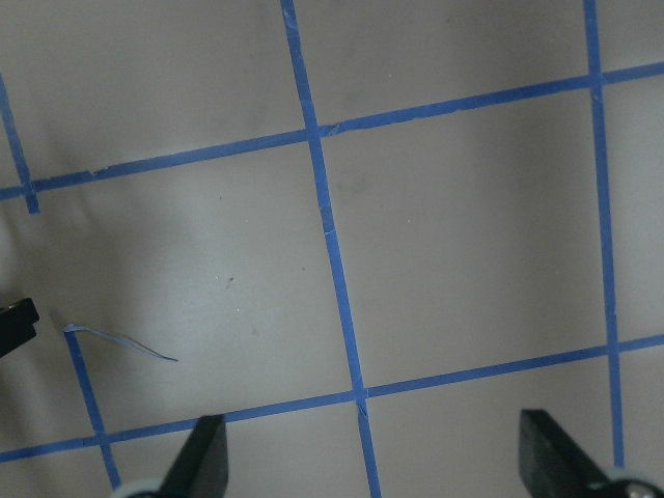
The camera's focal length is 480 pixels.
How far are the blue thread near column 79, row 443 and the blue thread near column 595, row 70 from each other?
569mm.
